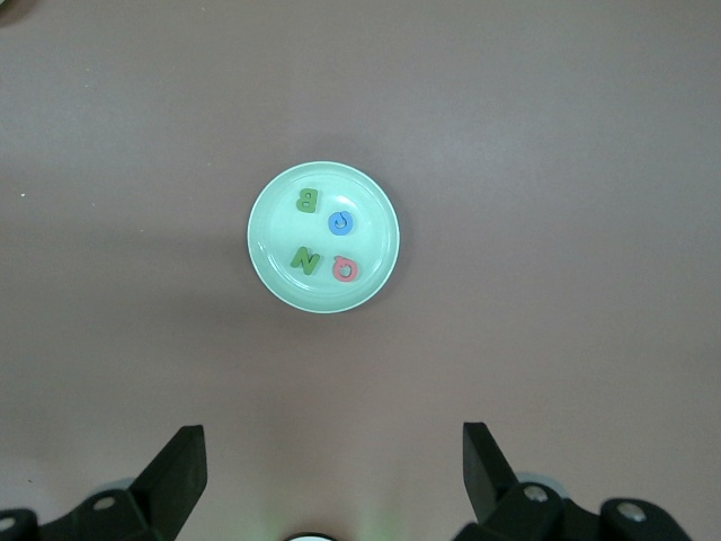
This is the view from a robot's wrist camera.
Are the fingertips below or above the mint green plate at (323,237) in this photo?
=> below
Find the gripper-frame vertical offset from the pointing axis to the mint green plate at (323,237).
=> up by 5.7 centimeters
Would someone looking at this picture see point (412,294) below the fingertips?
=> no
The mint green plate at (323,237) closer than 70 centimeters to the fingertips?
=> yes
